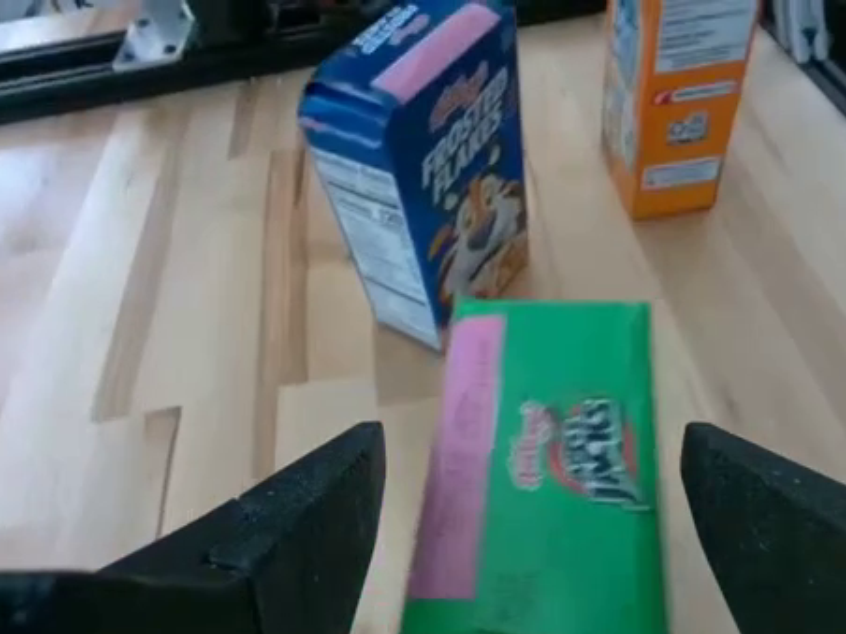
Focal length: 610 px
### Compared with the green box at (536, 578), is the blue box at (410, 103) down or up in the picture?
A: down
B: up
B

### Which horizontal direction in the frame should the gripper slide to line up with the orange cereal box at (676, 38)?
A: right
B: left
A

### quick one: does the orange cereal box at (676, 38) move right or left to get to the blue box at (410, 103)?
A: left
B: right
A

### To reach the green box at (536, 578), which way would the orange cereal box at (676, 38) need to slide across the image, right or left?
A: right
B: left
B

